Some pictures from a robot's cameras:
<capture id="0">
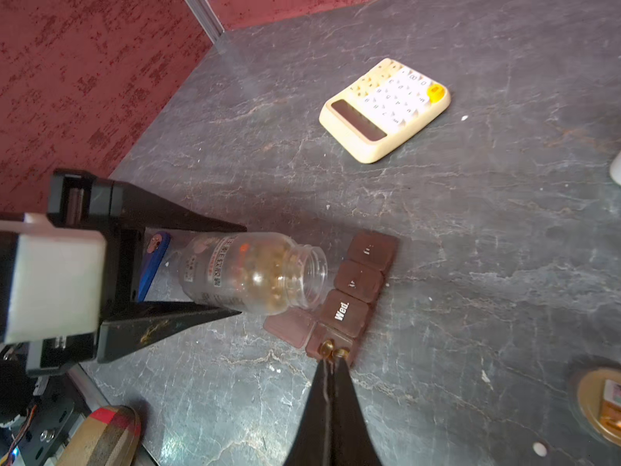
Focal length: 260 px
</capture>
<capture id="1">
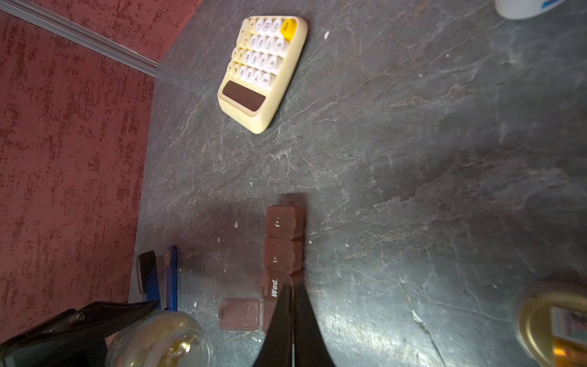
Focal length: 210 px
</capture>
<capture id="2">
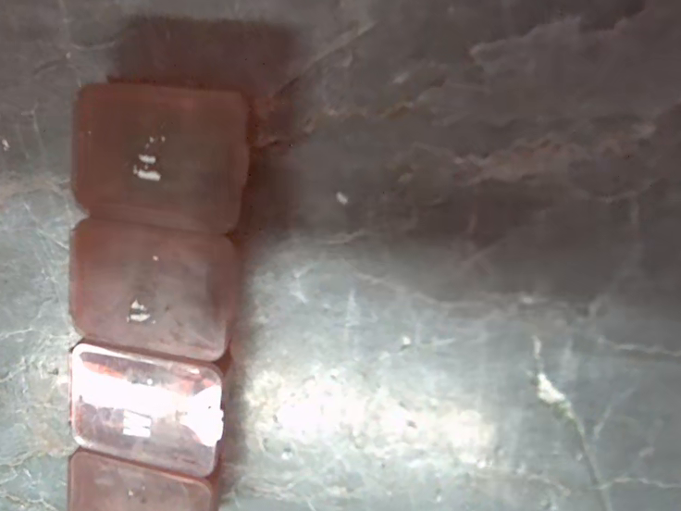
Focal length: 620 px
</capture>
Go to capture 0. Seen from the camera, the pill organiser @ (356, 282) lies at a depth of 23.1 centimeters.
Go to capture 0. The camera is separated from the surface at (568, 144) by 22.5 centimeters.
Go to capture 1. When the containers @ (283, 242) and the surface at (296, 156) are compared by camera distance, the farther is the surface at (296, 156).
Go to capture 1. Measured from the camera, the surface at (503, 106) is 12.3 centimeters away.
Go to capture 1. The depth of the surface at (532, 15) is 11.7 centimeters.
